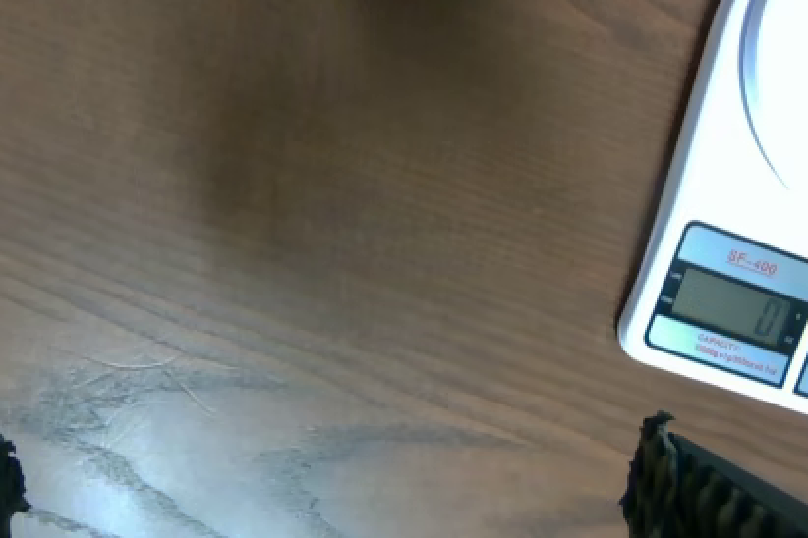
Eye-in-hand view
estimated depth of the scale seen at (791,299):
26.4 centimeters.
sideways alignment to the scale seen at (791,299):
Right 19.4 centimeters.
